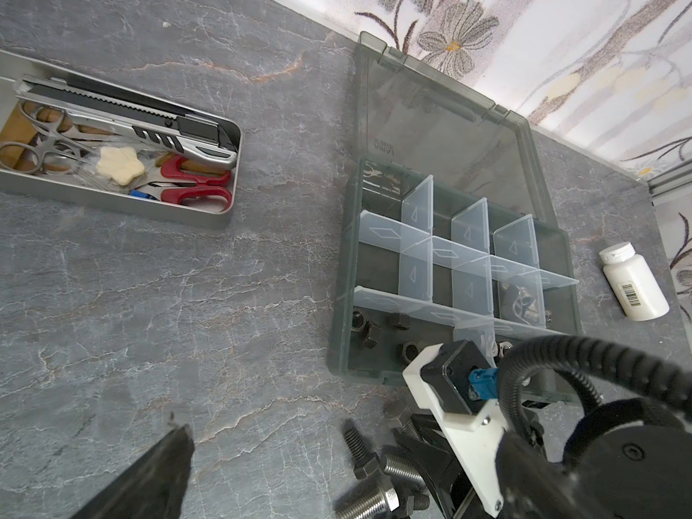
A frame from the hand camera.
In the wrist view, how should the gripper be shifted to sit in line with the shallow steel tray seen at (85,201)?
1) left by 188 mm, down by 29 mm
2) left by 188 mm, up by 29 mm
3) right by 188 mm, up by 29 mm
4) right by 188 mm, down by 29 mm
2)
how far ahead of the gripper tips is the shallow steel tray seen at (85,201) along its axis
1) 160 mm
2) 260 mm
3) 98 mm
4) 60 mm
1)
